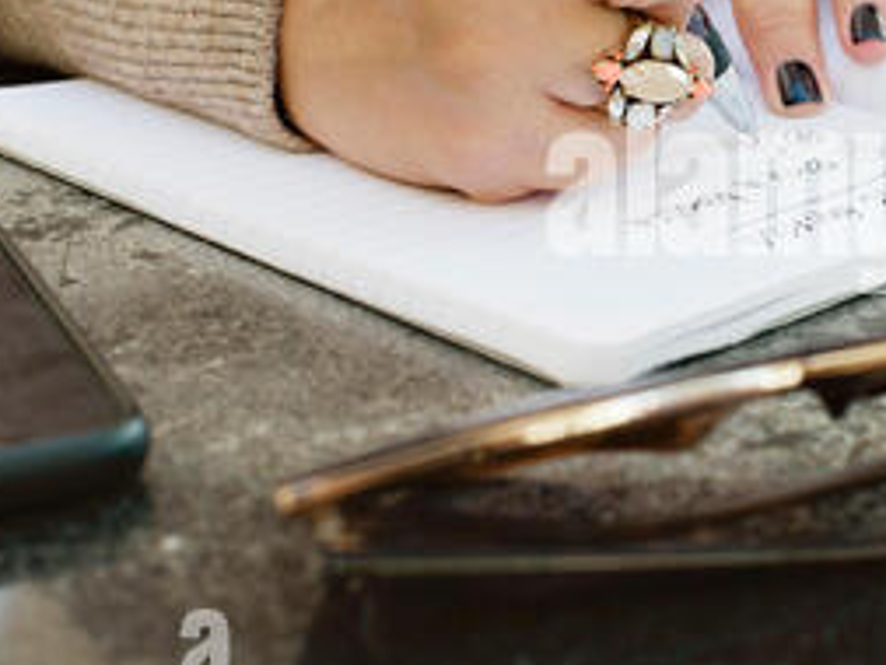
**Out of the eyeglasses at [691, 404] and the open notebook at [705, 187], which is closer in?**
eyeglasses

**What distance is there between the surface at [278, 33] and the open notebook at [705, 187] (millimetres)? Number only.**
93

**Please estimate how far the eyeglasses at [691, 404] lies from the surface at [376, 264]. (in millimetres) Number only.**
98

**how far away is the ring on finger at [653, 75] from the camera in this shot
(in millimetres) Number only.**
421

